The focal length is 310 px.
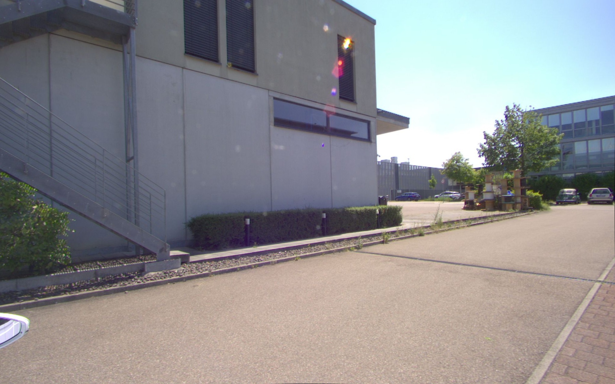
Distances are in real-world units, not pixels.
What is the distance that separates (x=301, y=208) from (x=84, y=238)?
6.48 m

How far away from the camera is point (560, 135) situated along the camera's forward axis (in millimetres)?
38345

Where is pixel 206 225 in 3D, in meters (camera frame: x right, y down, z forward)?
(-2.54, 0.67, 7.89)

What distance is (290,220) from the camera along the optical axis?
31.3 ft

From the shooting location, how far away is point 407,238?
10.9 m

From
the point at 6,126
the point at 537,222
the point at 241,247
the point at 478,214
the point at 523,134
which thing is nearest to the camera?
the point at 6,126

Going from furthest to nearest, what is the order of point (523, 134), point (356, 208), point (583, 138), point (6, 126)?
1. point (583, 138)
2. point (523, 134)
3. point (356, 208)
4. point (6, 126)

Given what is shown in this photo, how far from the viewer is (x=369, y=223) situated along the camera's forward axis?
40.1 feet

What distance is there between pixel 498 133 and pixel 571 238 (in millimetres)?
28365

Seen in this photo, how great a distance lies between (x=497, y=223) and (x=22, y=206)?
58.5 ft

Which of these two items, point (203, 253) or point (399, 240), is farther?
point (399, 240)

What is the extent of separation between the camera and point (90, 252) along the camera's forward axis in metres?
7.21

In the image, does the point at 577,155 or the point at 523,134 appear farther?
the point at 577,155

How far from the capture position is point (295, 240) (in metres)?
9.46

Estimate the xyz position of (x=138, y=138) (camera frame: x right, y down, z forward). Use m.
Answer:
(-3.80, -1.28, 7.04)

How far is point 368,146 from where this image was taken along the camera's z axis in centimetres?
1412

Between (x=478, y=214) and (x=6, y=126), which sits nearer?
(x=6, y=126)

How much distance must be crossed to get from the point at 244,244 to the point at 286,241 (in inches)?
49.6

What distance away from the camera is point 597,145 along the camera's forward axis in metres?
36.2

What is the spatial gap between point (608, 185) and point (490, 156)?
11.8 metres

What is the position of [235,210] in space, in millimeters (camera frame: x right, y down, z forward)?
(-2234, 377, 9731)

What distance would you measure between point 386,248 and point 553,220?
1244 cm

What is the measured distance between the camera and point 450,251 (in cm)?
826
